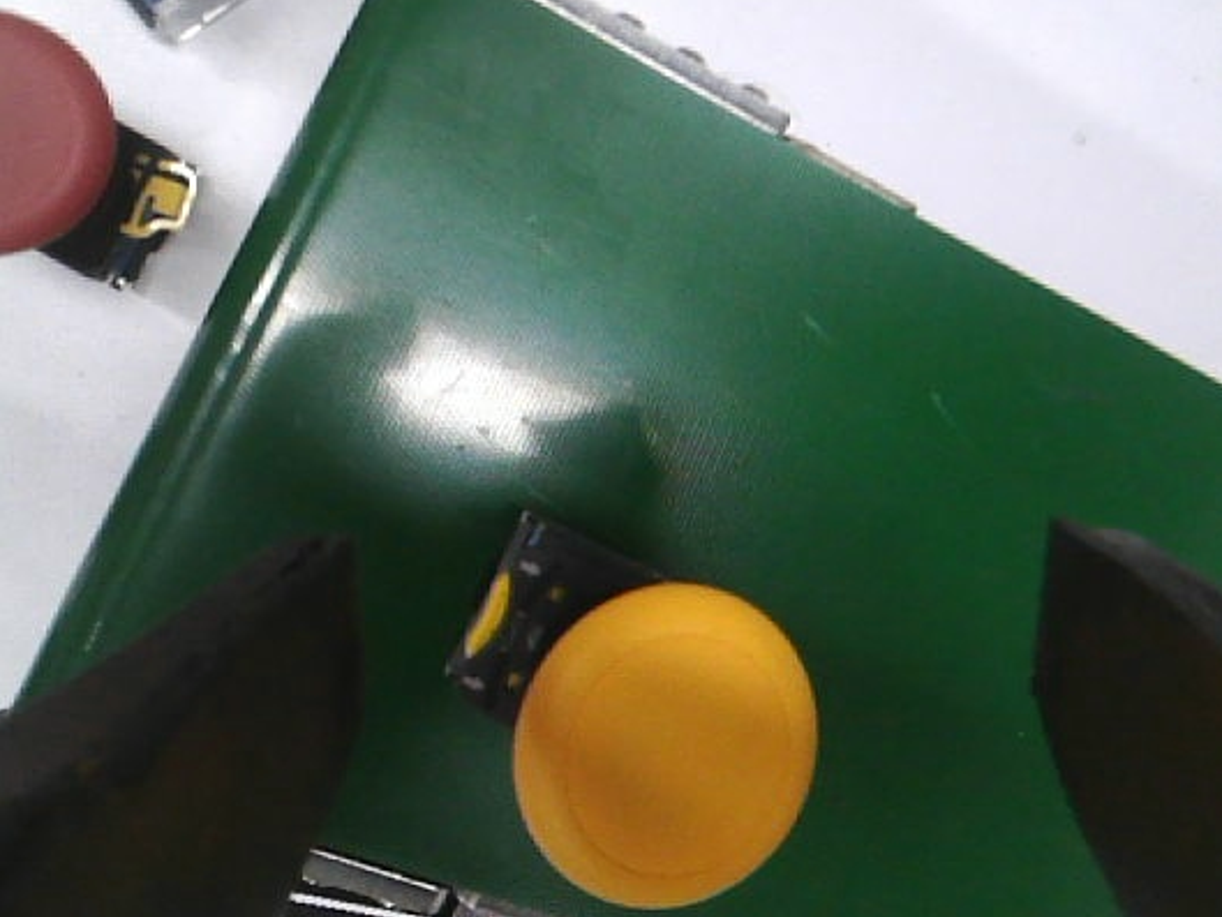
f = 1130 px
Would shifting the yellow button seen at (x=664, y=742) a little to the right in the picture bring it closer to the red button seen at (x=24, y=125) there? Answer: No
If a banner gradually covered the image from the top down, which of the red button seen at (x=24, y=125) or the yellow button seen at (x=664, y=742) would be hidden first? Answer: The red button
